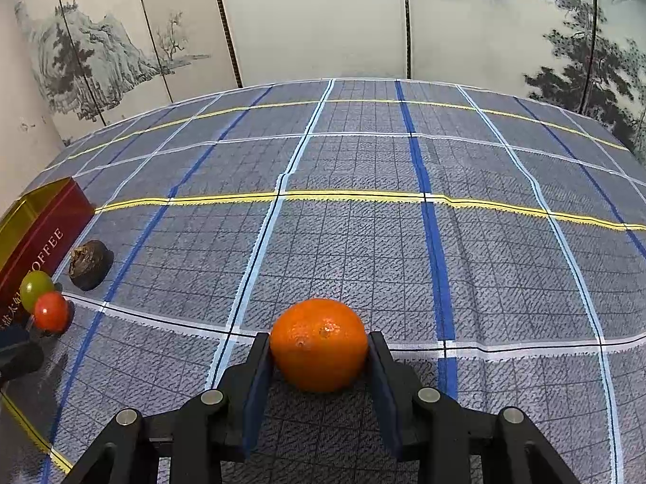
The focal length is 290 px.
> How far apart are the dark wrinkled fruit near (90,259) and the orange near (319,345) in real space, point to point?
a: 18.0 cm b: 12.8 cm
a
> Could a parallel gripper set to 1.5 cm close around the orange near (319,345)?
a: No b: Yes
a
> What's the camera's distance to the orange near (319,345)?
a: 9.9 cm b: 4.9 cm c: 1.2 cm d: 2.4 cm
a
